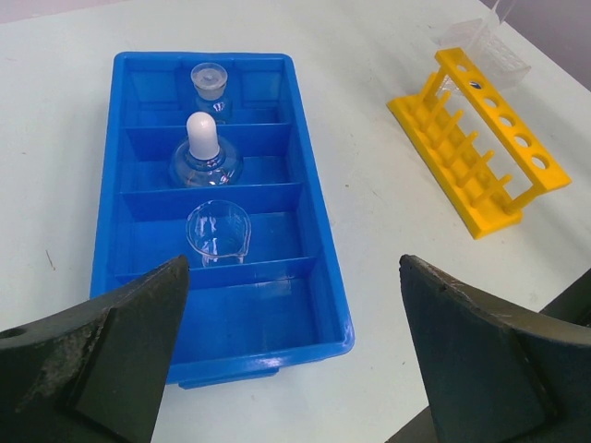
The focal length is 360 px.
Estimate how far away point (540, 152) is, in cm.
40.8
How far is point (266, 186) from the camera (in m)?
0.363
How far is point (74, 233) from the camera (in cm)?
37.3
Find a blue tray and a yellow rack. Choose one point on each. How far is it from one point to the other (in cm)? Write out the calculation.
Blue tray: at (265, 314), depth ≈ 35.8 cm
Yellow rack: at (478, 196), depth ≈ 44.1 cm
Offset across the image ≈ 28.3 cm
Depth offset = 44.1 - 35.8 = 8.3 cm
Distance = √(offset across the image² + depth offset²) = √(28.3² + 8.3²) = 29.5 cm
